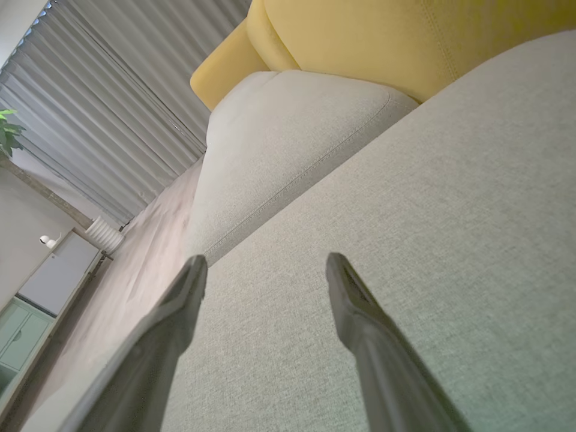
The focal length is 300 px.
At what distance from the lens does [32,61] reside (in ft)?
9.466

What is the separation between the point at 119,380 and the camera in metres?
0.059

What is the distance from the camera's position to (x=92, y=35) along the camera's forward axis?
289.9 cm

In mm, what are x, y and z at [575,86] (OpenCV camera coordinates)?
(213, -96, 235)

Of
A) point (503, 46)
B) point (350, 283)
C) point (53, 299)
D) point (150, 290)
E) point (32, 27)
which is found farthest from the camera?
point (32, 27)

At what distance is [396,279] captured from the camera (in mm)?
199

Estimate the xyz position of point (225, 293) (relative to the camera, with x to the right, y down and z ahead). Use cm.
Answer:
(-7.0, 8.6, 32.1)

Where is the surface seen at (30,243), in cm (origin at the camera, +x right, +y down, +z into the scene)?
(-244.0, 25.5, 255.2)

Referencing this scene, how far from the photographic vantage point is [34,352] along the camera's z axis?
1709 mm

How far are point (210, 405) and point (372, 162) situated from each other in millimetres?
283

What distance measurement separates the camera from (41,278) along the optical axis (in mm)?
2054

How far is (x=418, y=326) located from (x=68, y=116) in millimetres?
4104

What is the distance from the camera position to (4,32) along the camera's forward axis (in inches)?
106.19

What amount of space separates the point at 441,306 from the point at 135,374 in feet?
0.533

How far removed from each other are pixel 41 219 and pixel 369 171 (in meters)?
3.633

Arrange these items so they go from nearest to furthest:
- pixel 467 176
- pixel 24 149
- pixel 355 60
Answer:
1. pixel 467 176
2. pixel 355 60
3. pixel 24 149

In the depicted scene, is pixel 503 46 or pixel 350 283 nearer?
pixel 350 283

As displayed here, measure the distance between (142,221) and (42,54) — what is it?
77.84 inches

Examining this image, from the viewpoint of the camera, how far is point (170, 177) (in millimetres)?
3654

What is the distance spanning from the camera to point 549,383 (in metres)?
0.122

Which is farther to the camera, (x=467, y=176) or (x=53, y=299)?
(x=53, y=299)

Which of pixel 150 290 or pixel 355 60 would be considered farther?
pixel 150 290

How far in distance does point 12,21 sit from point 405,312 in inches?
165.45
